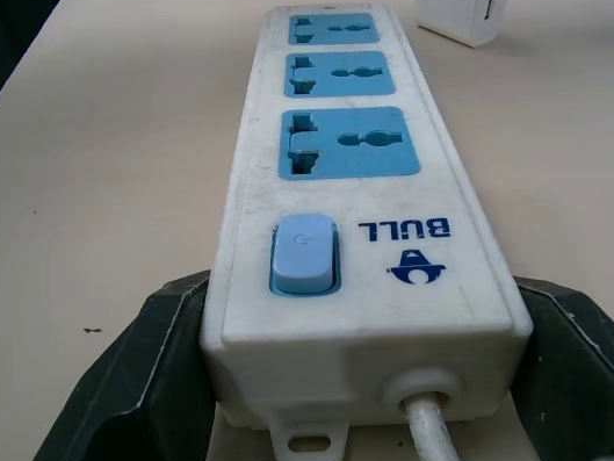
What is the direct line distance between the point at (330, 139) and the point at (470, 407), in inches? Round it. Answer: Somewhere around 3 inches.
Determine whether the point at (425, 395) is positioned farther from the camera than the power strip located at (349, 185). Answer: No.
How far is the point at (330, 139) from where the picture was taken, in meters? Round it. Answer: Depth: 0.11 meters.
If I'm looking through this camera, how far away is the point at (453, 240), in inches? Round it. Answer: I'd estimate 3 inches.
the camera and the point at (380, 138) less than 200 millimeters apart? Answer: Yes.
